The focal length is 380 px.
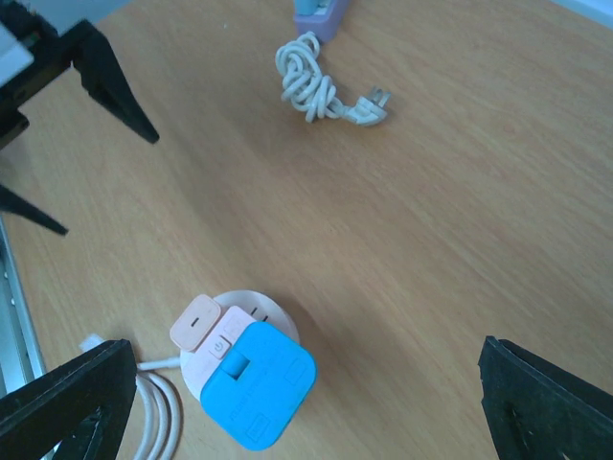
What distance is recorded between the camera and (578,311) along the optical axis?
300 mm

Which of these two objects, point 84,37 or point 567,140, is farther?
point 567,140

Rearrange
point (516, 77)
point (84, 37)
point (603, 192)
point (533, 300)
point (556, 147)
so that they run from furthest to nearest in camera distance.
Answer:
point (516, 77), point (556, 147), point (603, 192), point (533, 300), point (84, 37)

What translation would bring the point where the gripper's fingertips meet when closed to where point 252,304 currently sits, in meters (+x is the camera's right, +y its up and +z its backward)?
(-0.045, -0.033, -0.233)

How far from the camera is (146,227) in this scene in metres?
0.424

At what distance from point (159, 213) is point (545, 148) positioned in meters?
0.412

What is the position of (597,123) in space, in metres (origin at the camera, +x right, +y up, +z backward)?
(0.290, 0.103, -0.368)

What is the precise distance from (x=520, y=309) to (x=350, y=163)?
21.2 cm

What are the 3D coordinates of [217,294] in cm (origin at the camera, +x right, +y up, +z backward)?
(-8.4, -6.6, -37.0)

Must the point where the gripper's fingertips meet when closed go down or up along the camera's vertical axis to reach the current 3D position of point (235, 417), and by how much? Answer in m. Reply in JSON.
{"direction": "down", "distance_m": 0.077}

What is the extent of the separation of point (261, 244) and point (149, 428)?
19.0cm

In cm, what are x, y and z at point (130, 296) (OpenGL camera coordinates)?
(-18.0, -7.2, -38.9)

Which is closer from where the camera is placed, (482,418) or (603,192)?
(482,418)

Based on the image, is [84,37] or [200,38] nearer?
[84,37]

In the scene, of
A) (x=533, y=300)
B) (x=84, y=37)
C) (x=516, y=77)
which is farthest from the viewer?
(x=516, y=77)

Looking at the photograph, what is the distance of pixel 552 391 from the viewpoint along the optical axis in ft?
0.219

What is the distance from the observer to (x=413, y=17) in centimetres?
48.4

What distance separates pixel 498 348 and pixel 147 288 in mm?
369

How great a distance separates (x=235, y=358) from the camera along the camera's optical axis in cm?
23.5

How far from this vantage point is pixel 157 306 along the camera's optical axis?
1.240 ft

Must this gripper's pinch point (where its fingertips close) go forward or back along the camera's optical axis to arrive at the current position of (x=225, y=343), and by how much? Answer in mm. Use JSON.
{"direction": "forward", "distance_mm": 159}

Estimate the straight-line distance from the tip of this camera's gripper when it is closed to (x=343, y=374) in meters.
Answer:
0.240

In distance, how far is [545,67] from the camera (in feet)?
1.342

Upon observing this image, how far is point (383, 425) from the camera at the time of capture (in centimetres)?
29.4

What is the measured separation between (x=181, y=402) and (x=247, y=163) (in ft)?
0.837

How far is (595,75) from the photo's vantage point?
0.392m

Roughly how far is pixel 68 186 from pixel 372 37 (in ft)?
1.421
